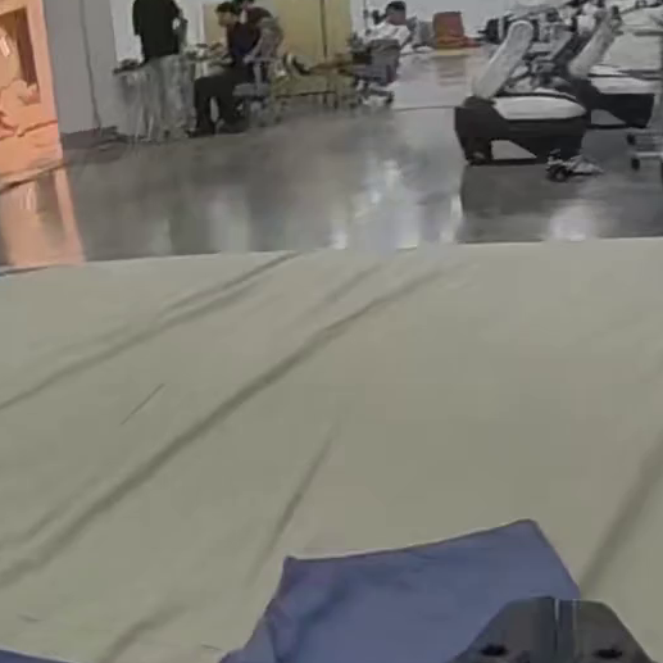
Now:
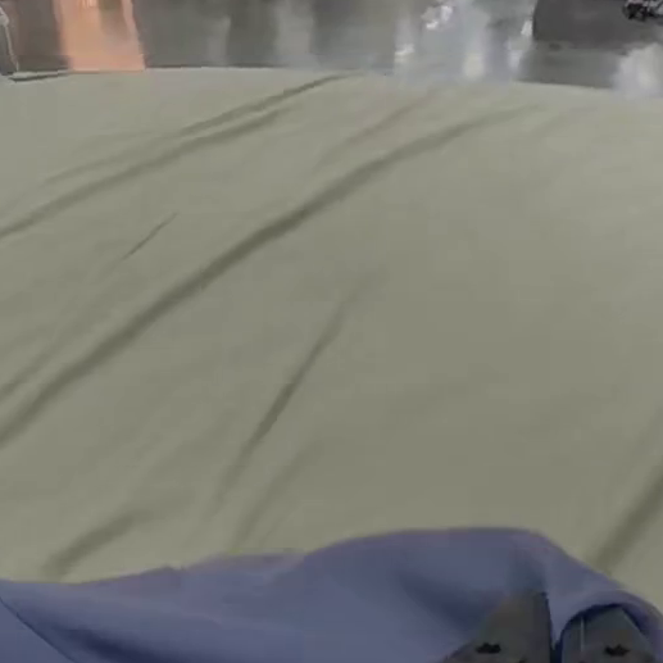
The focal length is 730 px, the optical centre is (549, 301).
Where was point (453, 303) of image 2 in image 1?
[423, 423]
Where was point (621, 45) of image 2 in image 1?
[546, 206]
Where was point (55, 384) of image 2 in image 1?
[87, 516]
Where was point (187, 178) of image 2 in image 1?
[174, 349]
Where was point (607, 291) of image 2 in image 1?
[552, 399]
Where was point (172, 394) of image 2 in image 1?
[194, 515]
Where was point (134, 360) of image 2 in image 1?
[155, 493]
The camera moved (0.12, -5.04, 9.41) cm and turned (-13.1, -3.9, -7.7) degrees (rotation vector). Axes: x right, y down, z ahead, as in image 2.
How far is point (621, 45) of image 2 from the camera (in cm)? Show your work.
In image 1: (546, 206)
Lens distortion: too large to triangulate
Depth: about 299.1 cm
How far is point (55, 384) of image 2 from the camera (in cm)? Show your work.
In image 1: (87, 516)
Lens distortion: too large to triangulate
Depth: about 41.1 cm
